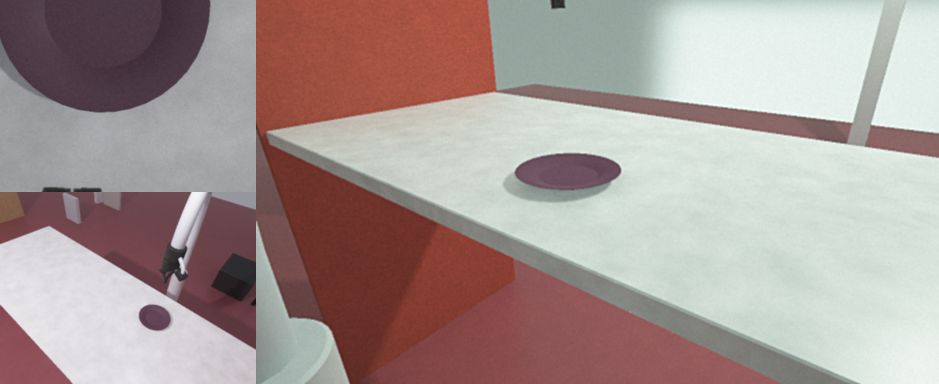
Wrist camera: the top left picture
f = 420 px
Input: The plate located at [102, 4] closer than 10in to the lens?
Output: No.
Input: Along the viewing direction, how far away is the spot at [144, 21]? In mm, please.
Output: 328mm from the camera.
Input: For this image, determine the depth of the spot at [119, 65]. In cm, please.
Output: Maybe 33.9cm.
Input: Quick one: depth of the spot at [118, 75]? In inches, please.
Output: Depth: 13.3in.
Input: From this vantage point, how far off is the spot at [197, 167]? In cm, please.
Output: It's 38.5cm away.
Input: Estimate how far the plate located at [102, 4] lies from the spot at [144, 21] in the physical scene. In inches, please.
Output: Straight line: 1.4in.
